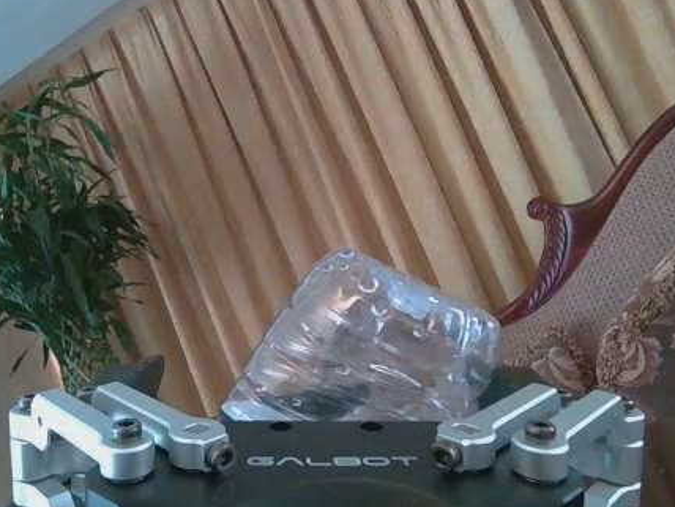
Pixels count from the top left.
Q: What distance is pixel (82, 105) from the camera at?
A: 2.67 m
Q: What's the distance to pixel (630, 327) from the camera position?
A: 1.42 m
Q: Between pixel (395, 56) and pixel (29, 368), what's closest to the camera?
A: pixel (395, 56)
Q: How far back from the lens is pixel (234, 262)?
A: 2.63 m
